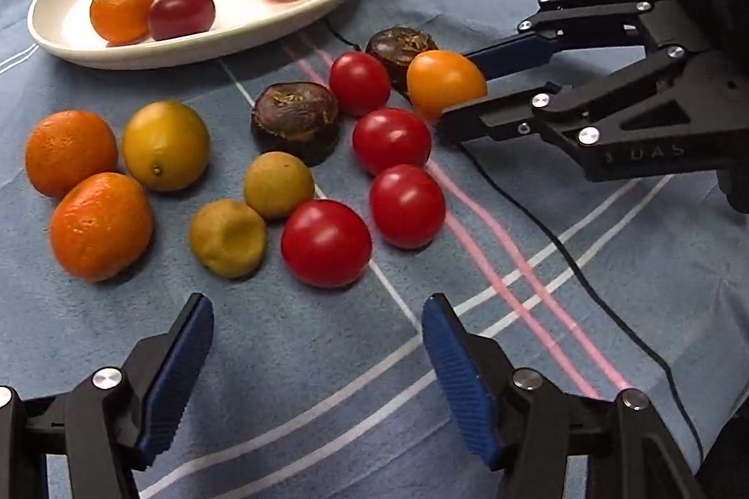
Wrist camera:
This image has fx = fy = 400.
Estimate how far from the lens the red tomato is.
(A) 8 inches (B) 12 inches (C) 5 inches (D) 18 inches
(C)
